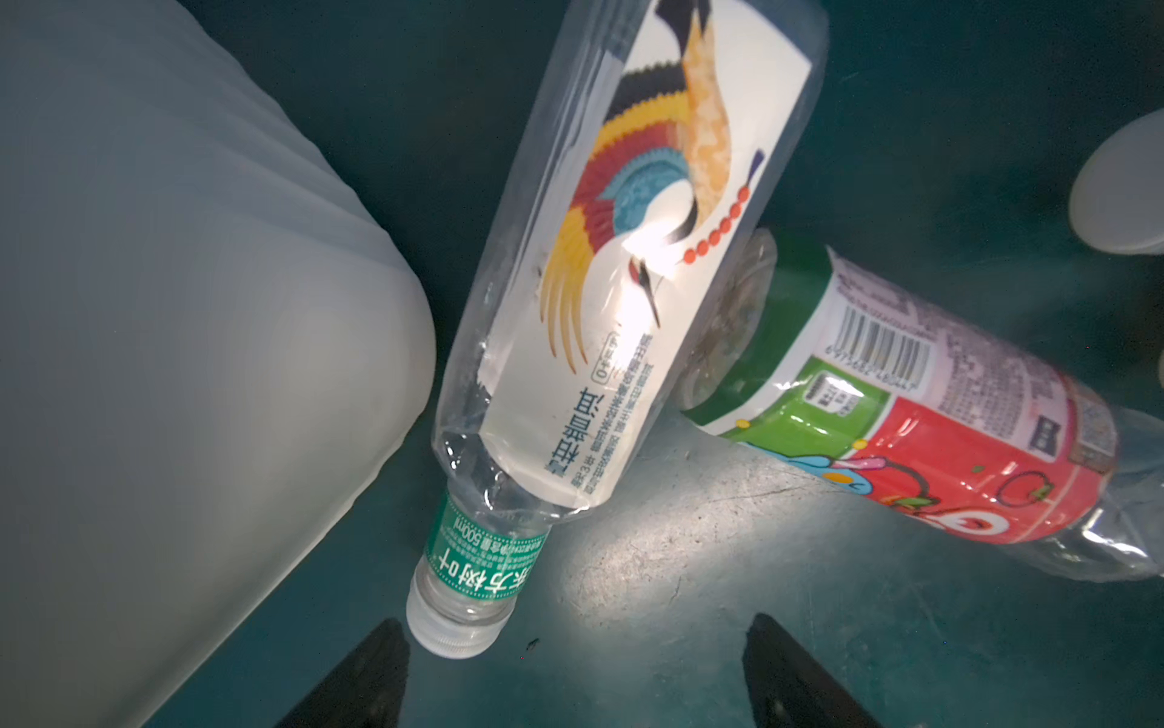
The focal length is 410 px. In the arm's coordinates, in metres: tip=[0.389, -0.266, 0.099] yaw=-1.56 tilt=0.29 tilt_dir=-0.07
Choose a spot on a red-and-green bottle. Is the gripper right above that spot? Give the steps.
Red-and-green bottle: at (913, 441)
Where the gripper would land: (572, 467)
Error right in the picture ≈ 0.098 m
Error up in the picture ≈ 0.029 m
Picture right, in the arm's axes = (cos(yaw), sin(yaw)) = (cos(-1.56), sin(-1.56)) = (0.011, -1.000)
Picture up, in the arm's axes = (-sin(yaw), cos(yaw)) = (1.000, 0.011)
Move = error right × picture right + error up × picture up = 0.098 × (0.011, -1.000) + 0.029 × (1.000, 0.011) = (0.030, -0.098) m
Target = tip + move = (0.389, -0.266) + (0.030, -0.098) = (0.419, -0.364) m
Length of the move = √(0.030² + (-0.098)²) = 0.102 m
Lined up (within 0.02 m)? 0.102 ≥ 0.02, so no
